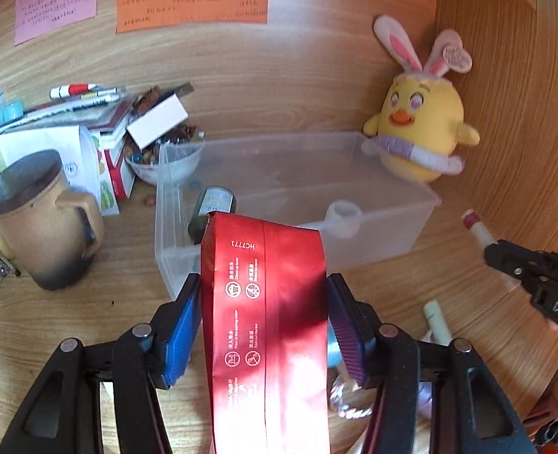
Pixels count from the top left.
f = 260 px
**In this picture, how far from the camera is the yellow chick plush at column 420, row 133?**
31.5 cm.

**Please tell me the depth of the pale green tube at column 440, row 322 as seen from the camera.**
19.4 cm.

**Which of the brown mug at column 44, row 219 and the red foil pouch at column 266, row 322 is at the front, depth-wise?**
The red foil pouch.

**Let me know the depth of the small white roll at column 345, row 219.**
19.4 cm.

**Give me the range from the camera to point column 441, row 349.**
7.0 cm.

